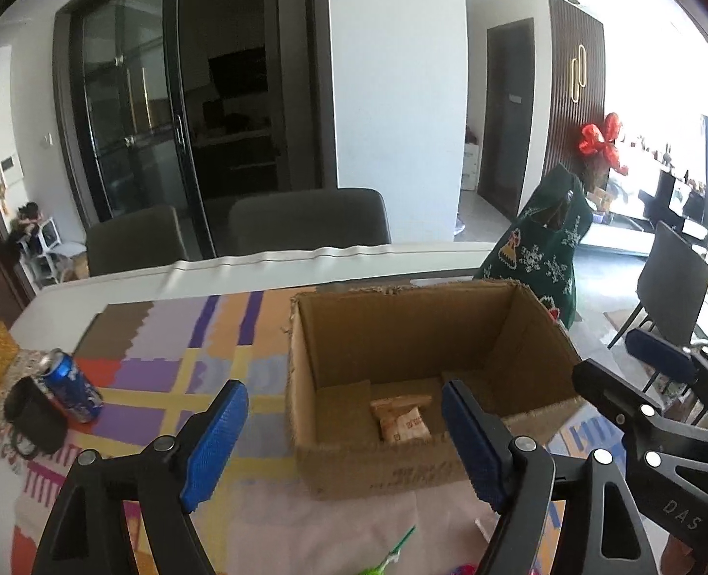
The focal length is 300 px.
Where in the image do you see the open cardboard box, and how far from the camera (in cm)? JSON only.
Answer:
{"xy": [425, 470], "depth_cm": 19.5}

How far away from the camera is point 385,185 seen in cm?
133.2

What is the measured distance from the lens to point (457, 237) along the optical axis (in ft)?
7.57

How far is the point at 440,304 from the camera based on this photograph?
281 millimetres

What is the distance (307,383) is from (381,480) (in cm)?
11.6

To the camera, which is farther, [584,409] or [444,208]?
[444,208]

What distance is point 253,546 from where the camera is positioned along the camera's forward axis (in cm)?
19.2

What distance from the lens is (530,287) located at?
357mm

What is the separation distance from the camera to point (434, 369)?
34.5cm

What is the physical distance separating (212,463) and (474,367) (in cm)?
34.9

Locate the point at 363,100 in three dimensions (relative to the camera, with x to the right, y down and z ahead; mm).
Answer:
(45, -793, 1088)

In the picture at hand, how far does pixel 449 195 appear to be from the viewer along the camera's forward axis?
138.7 centimetres

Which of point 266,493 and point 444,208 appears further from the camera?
point 444,208

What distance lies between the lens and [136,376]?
35.5 cm

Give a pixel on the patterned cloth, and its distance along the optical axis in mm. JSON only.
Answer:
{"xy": [163, 363], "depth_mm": 379}

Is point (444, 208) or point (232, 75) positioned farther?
point (232, 75)

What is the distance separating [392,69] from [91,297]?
4.394 feet

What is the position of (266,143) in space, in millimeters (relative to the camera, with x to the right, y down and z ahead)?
(-928, -1572, 2870)

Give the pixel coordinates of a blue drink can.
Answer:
(73, 388)

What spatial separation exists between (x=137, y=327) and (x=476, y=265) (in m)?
0.69
